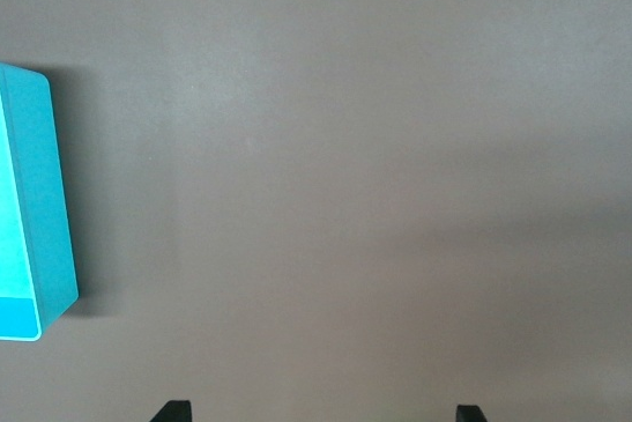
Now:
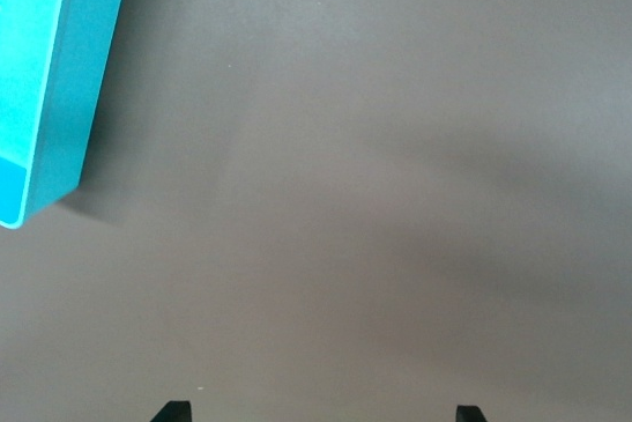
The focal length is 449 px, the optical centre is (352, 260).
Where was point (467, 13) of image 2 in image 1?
[298, 44]
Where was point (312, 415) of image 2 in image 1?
[338, 412]
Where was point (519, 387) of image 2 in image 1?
[495, 313]
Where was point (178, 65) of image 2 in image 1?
[114, 174]
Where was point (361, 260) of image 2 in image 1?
[313, 262]
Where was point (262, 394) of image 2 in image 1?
[290, 410]
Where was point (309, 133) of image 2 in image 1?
[228, 181]
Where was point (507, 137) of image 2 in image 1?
[374, 117]
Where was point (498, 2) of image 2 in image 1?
[316, 27]
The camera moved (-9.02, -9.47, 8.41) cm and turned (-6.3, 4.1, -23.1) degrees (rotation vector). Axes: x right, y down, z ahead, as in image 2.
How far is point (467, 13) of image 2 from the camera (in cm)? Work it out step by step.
In image 1: (298, 44)
Lens distortion: small
Corrected for the turn = (298, 44) rotated by (6.3, -4.1, 23.1) degrees = (367, -31)
Parallax in x = 367 − 467 = -100 px
Pixels from centre = 367 − 352 = 15 px
Depth = (focal length × move right − pixels from centre × move ahead) ÷ parallax = (449 × (-9.02) − 15 × 8.41) ÷ (-100) = (-4049.98 − 126.15) ÷ (-100) = -4176.13 ÷ (-100) = 41.8 cm
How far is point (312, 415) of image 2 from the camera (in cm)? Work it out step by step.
In image 1: (338, 412)
Lens distortion: small
Corrected for the turn = (338, 412) rotated by (6.3, -4.1, 23.1) degrees = (260, 338)
Parallax in y = 338 − 415 = -77 px
Pixels from centre = 338 − 260 = 78 px
Depth = (focal length × move down − pixels from centre × move ahead) ÷ parallax = (449 × (-9.47) − 78 × 8.41) ÷ (-77) = (-4252.03 − 655.98) ÷ (-77) = -4908.01 ÷ (-77) = 63.7 cm
